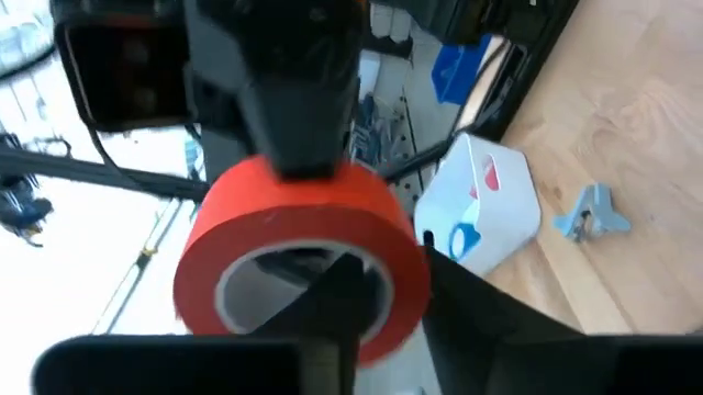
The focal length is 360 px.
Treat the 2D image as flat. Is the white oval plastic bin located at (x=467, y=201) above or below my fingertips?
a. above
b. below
a.
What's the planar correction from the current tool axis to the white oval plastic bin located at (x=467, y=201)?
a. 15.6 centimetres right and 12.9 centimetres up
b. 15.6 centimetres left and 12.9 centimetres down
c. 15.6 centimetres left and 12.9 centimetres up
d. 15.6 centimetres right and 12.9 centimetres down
d.
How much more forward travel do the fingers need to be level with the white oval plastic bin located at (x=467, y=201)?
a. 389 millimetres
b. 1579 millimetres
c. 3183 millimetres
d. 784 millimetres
a.
